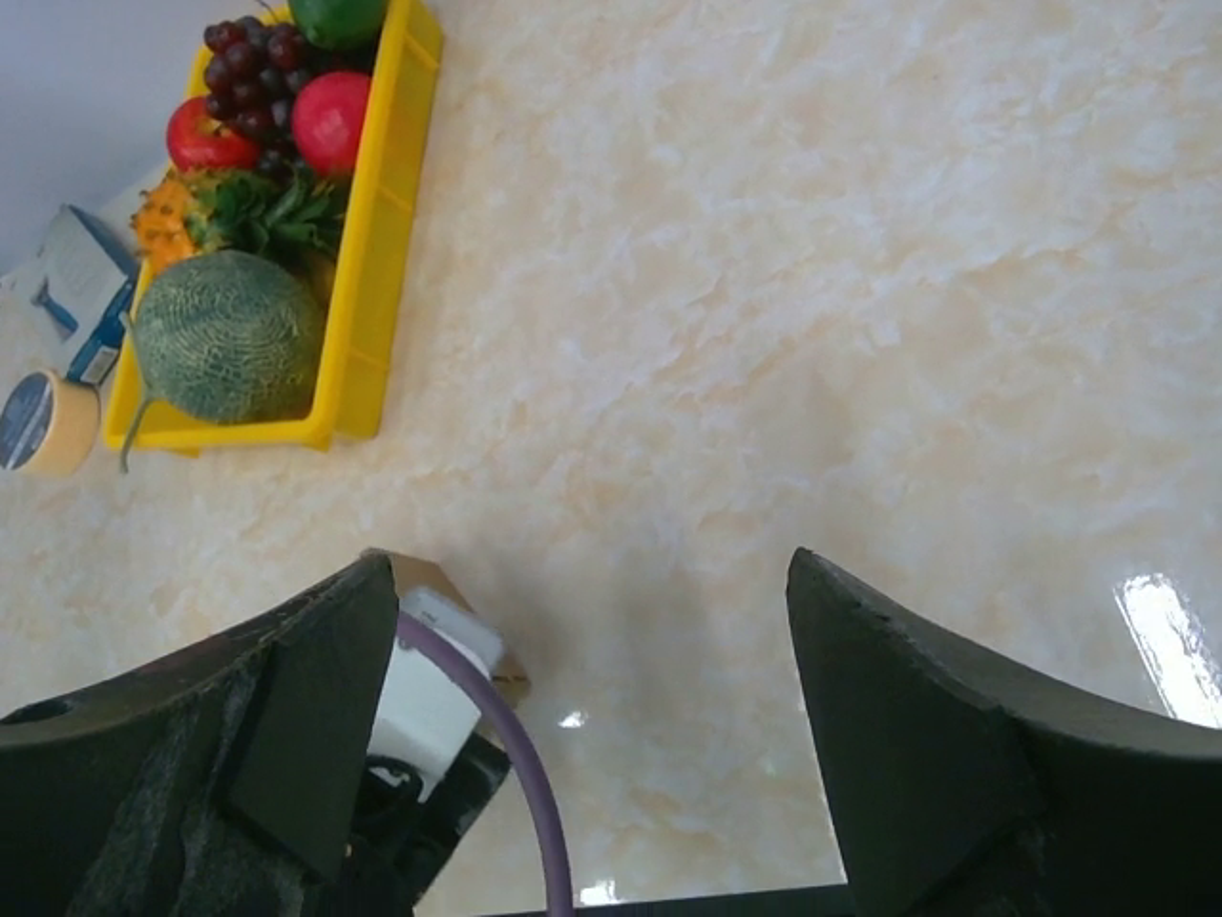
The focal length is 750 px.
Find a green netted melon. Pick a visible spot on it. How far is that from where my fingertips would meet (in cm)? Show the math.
Where the fingertips would meet: at (592, 566), depth ≈ 14.9 cm
Green netted melon: at (226, 329), depth ≈ 46.7 cm
Ahead = object depth − fingertip depth = 46.7 − 14.9 = 31.8 cm
Right of the fingertips ≈ -23.8 cm
Down from the fingertips ≈ -10.5 cm
Straight-line distance = √(ahead² + right² + down²) = √(31.8² + (-23.8)² + (-10.5)²) = 41.1 cm
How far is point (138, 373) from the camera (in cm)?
58.8
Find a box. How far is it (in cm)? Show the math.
Pixel: (79, 285)
Edge pixels: (45, 345), (118, 242)
Apparent size = √((118 − 45)² + (345 − 242)²) = 126 px
Real size ≈ 12.1 cm
Distance from the camera = focal length × real size ÷ apparent size = 750 × 12.1 ÷ 126 = 72.0 cm
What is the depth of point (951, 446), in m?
0.351
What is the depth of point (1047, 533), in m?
0.325
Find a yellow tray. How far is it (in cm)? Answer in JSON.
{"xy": [354, 371], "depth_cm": 49.6}
